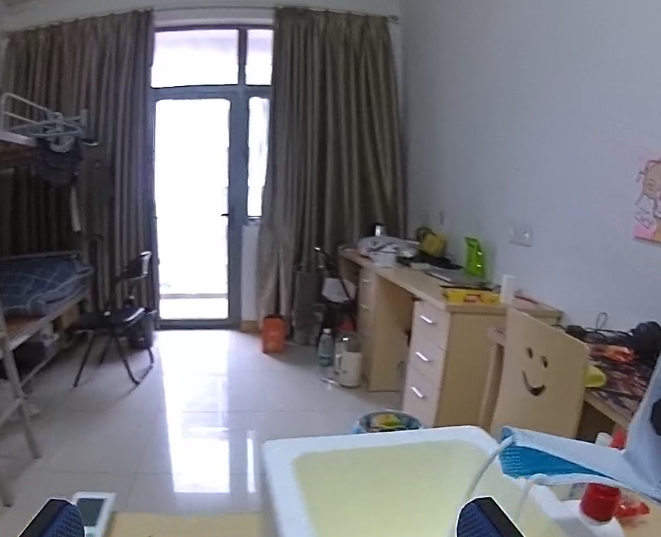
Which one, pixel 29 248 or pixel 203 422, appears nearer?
pixel 203 422

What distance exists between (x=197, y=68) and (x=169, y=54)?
274mm

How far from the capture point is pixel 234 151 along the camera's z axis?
356.6 centimetres

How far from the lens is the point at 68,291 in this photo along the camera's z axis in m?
2.750

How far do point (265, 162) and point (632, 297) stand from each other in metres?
2.809

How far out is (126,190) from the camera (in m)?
3.260

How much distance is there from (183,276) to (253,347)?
2.983ft

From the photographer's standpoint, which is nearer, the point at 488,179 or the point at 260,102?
the point at 488,179

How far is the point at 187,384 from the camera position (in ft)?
8.216

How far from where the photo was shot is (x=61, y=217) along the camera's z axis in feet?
10.297

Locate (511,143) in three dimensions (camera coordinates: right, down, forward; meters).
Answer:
(0.934, -0.680, 2.159)

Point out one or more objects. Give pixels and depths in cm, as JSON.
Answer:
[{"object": "red-capped white bottle", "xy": [600, 499], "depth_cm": 22.9}, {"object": "mask", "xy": [656, 447], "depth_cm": 16.8}]

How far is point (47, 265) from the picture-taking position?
9.221 ft

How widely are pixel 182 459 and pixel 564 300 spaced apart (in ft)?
5.777

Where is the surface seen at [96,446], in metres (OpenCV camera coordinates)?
(-1.048, 0.768, 1.717)

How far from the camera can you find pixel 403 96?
364.5 centimetres

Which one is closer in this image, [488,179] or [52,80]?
[488,179]

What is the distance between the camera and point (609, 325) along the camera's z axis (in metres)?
1.461
